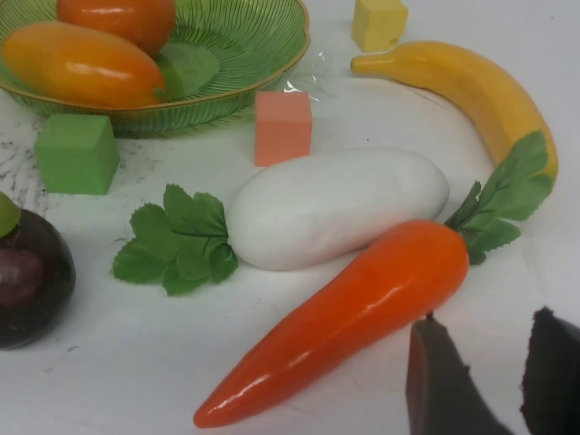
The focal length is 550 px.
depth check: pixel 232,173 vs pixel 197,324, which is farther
pixel 232,173
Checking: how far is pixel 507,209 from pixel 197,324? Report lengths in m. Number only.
0.158
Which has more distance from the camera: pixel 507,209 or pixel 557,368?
pixel 507,209
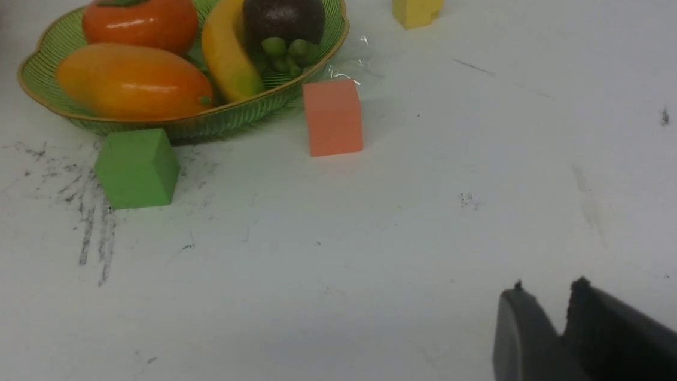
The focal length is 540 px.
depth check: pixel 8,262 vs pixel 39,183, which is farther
pixel 39,183
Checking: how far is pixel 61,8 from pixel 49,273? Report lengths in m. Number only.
0.390
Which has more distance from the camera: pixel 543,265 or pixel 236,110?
pixel 236,110
